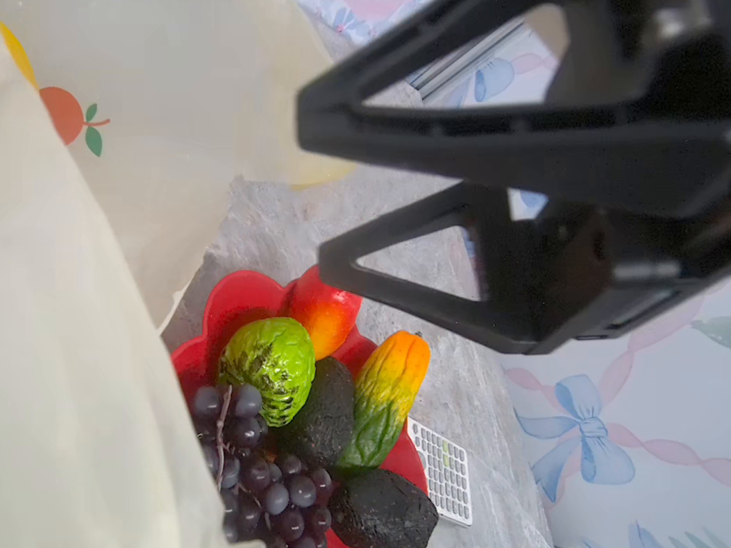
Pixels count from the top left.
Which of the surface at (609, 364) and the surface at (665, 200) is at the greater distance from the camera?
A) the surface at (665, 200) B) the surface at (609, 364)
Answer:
B)
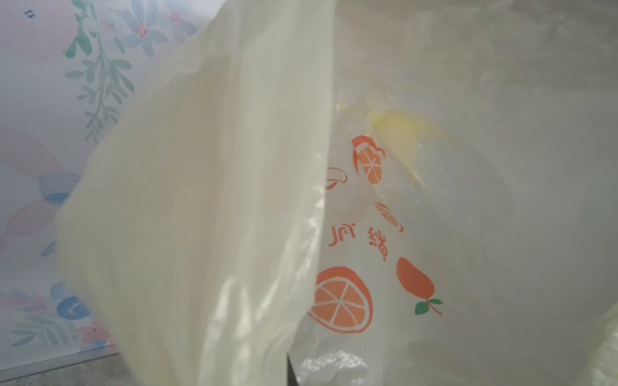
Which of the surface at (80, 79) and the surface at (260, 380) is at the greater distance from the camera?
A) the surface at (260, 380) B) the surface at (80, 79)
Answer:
B)
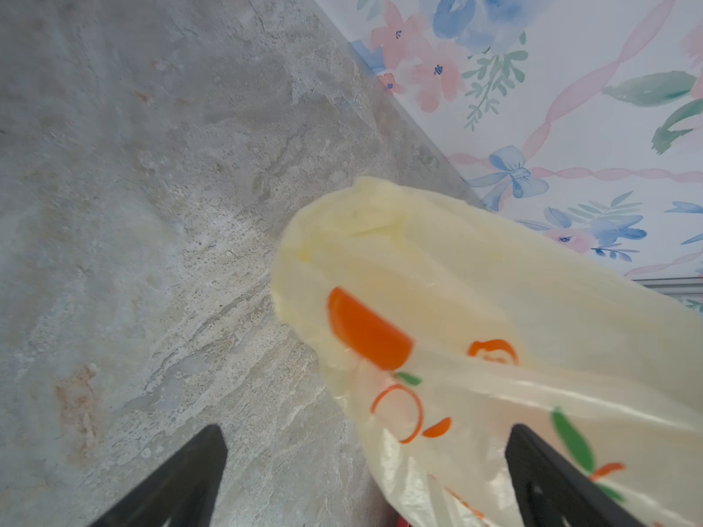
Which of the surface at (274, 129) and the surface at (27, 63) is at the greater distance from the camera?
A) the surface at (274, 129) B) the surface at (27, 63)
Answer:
A)
